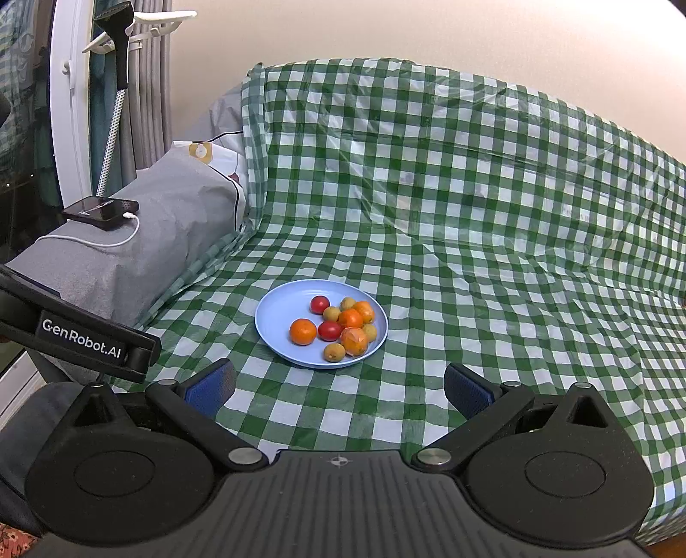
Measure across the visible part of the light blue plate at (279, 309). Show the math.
Real size ≈ 19.7 cm
Edges: (254, 324), (389, 324)
Apparent size = 389 - 254 = 135 px
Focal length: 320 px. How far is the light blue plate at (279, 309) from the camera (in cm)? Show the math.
Depth = focal length · real size / apparent size = 320 · 19.7 / 135 = 46.7 cm
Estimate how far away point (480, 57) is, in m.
0.653
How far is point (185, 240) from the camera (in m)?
0.513
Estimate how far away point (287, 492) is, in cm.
4.7
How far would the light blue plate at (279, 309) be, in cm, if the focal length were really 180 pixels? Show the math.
Depth = focal length · real size / apparent size = 180 · 19.7 / 135 = 26.3 cm
